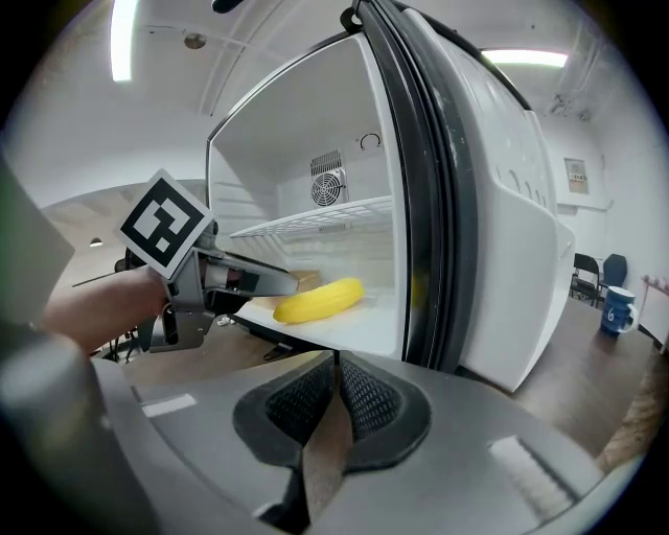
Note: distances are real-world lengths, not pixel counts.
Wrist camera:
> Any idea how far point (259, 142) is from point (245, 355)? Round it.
~48 centimetres
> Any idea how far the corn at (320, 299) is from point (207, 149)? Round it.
~45 centimetres
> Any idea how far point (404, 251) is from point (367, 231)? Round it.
~24 centimetres
